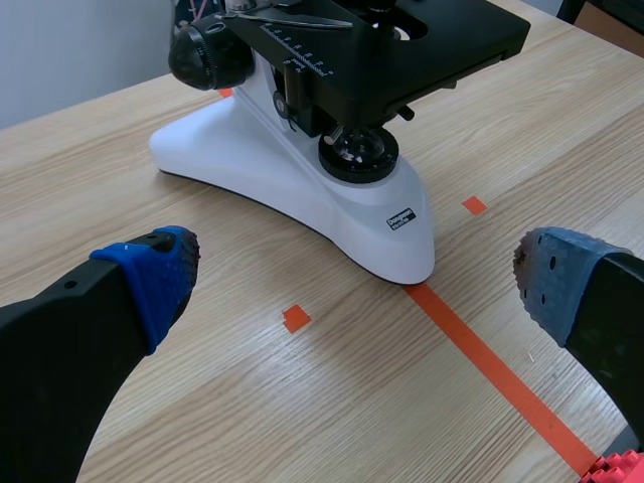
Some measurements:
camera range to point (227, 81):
32 cm.
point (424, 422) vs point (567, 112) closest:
Point (424, 422).
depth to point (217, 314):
32 cm.
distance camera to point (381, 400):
29 cm.
